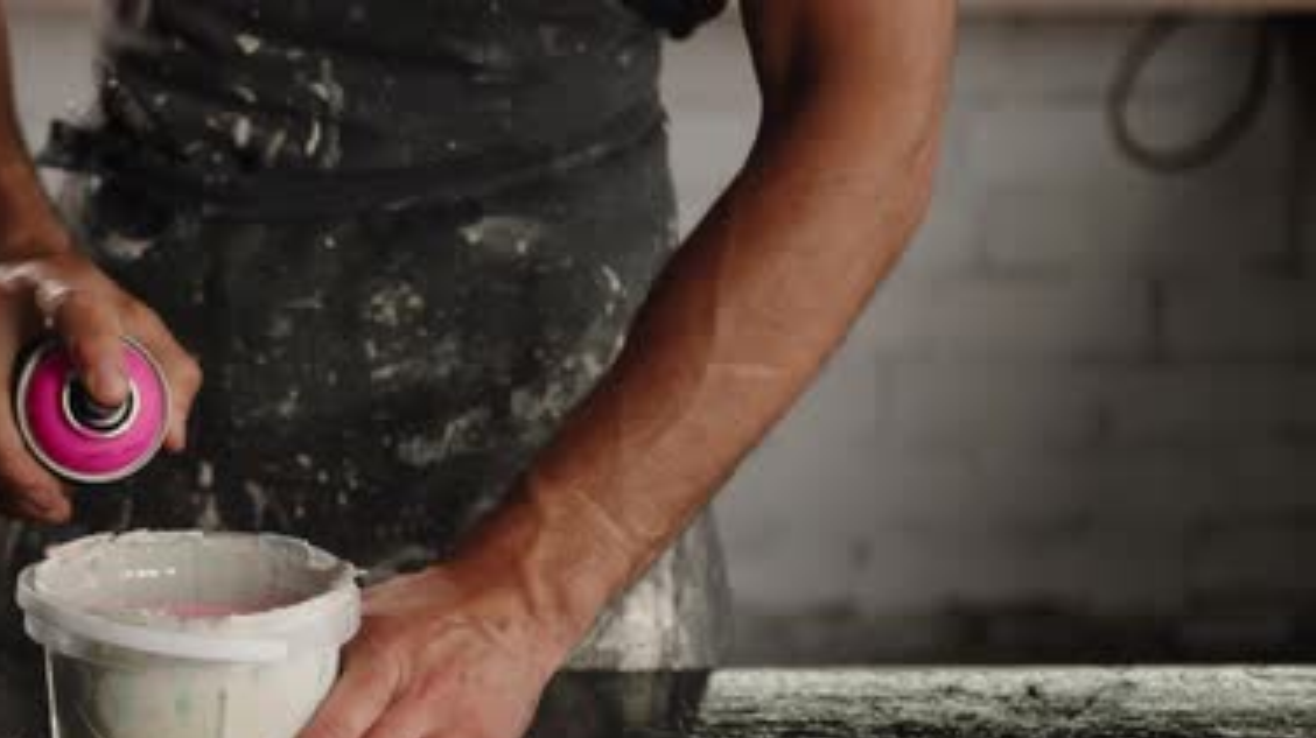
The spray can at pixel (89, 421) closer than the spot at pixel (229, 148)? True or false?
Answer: True.
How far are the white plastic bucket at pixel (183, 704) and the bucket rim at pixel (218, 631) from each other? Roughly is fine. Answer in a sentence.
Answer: A string stretched from the white plastic bucket at pixel (183, 704) to the bucket rim at pixel (218, 631) would measure 4 cm.
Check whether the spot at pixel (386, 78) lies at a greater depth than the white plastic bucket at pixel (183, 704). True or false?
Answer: True.
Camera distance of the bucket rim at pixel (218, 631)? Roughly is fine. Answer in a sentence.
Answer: In camera coordinates, the bucket rim at pixel (218, 631) has a depth of 176 cm.
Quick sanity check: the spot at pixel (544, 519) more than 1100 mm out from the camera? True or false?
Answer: True.
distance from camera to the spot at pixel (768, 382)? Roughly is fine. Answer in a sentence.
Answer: The distance from the camera to the spot at pixel (768, 382) is 204 cm.
